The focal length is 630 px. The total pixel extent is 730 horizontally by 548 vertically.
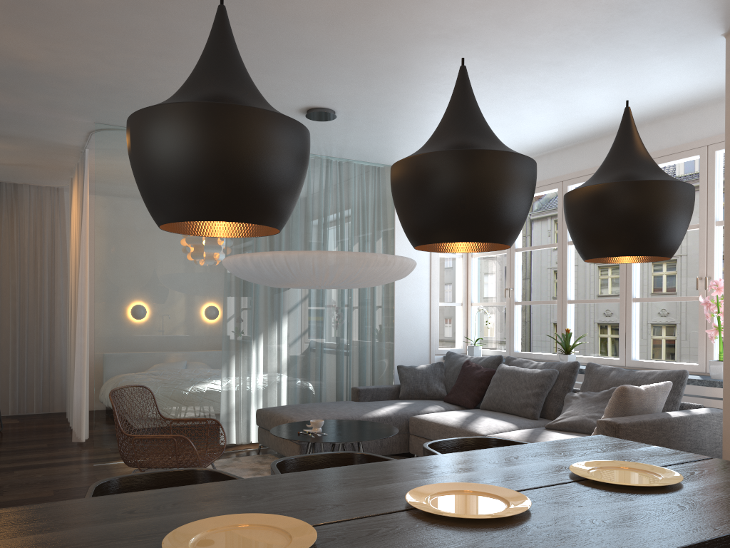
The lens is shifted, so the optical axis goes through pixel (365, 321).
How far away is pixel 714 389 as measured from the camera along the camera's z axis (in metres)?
4.19

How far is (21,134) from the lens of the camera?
5.47 m

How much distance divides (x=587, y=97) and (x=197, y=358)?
148 inches

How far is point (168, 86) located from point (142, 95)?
30 centimetres

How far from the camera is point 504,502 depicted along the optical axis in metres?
1.82

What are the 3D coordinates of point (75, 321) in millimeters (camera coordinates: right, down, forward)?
(-2945, 0, 6407)

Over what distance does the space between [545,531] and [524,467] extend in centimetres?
70

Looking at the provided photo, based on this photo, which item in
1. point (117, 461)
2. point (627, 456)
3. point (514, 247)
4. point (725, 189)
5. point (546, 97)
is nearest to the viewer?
point (627, 456)

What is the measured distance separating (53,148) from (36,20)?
9.26ft

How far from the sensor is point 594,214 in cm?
202

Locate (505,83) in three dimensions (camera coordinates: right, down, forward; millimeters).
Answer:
(938, -1594, 4221)

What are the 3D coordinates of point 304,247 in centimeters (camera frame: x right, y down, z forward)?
(-58, -71, 602)

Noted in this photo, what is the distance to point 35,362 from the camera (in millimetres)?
7519

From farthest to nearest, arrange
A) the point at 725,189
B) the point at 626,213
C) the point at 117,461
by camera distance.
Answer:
the point at 117,461 > the point at 725,189 > the point at 626,213

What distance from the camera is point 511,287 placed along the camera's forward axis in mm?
6357

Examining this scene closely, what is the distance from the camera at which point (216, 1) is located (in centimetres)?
315

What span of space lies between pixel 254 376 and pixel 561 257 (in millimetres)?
3022

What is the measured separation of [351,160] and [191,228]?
16.1 feet

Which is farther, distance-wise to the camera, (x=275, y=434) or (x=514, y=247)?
(x=514, y=247)

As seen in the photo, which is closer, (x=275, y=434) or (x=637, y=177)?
(x=637, y=177)

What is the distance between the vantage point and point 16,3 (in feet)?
10.5

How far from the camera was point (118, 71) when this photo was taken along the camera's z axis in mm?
4059

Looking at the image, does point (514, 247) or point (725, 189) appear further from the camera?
point (514, 247)
